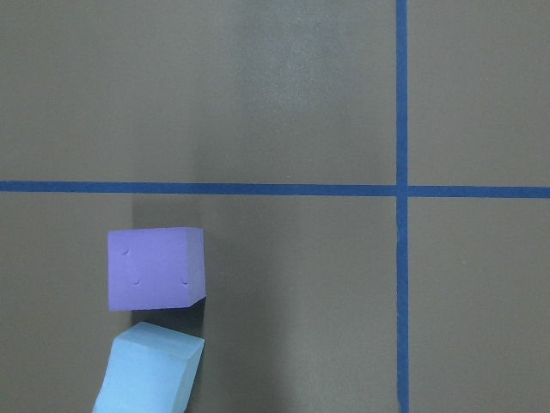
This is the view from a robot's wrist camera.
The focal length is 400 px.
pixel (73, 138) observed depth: 14.8 inches
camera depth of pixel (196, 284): 12.9 inches
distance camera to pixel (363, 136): 14.5 inches
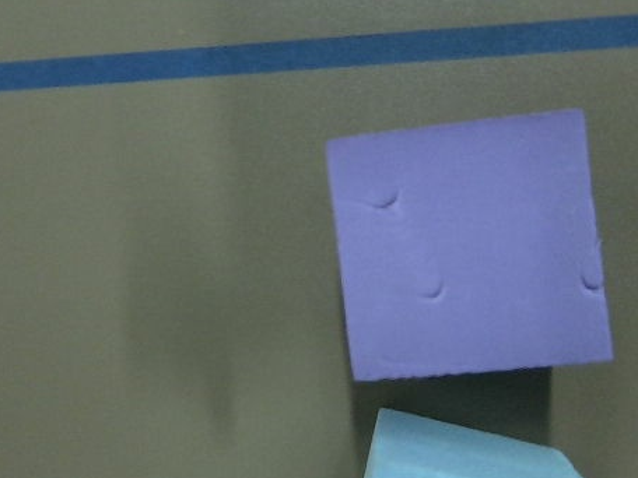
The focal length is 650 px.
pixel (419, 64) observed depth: 9.5 inches
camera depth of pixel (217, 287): 9.8 inches
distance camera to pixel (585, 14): 9.2 inches
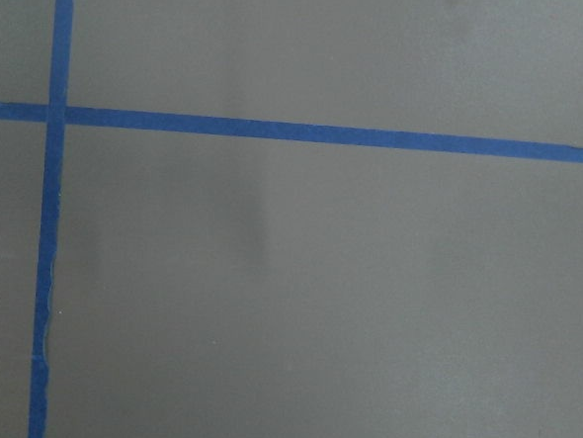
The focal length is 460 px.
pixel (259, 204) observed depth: 10.7 inches
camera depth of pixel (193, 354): 10.7 inches
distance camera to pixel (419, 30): 10.8 inches
